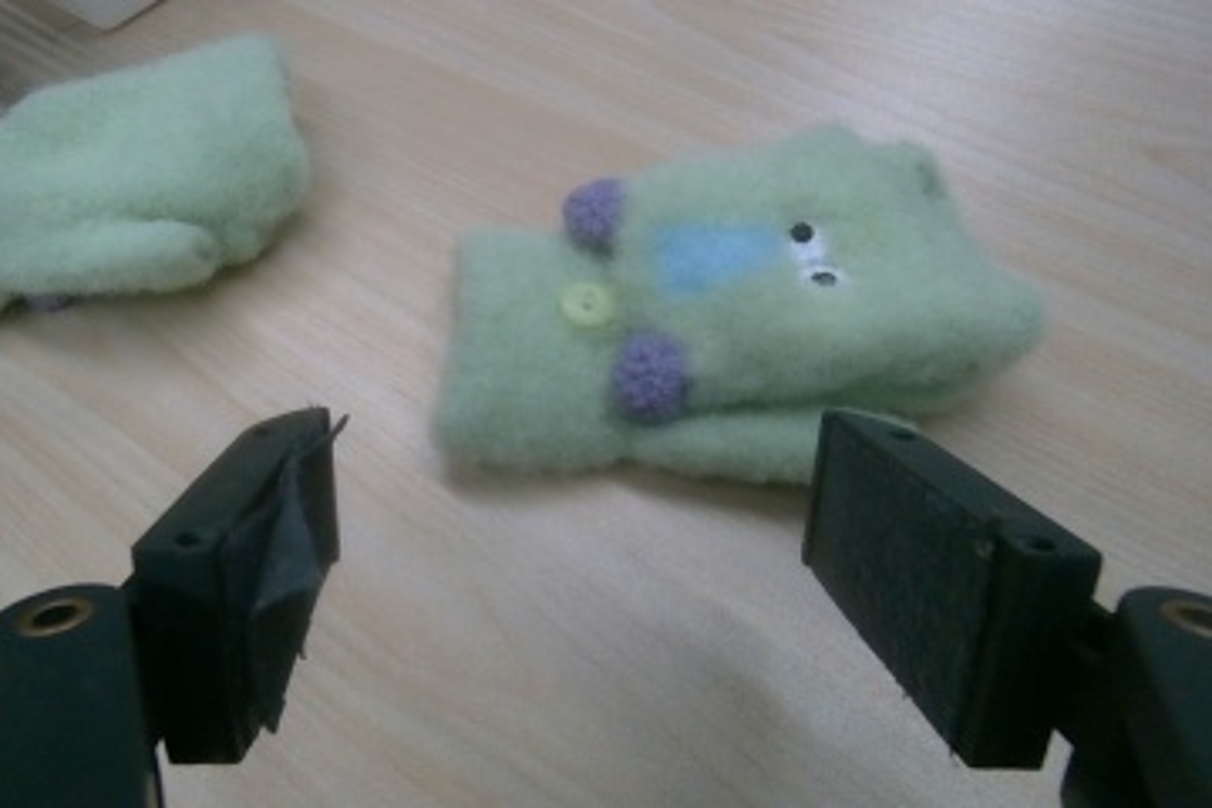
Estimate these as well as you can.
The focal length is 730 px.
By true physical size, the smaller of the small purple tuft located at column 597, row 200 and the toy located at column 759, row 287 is the small purple tuft.
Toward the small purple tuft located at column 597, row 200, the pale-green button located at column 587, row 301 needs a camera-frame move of 0 centimeters to the right, 2 centimeters up and 1 centimeter forward.
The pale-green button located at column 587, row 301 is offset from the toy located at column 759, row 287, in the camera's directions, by 3 centimeters to the left, 0 centimeters down and 1 centimeter forward.
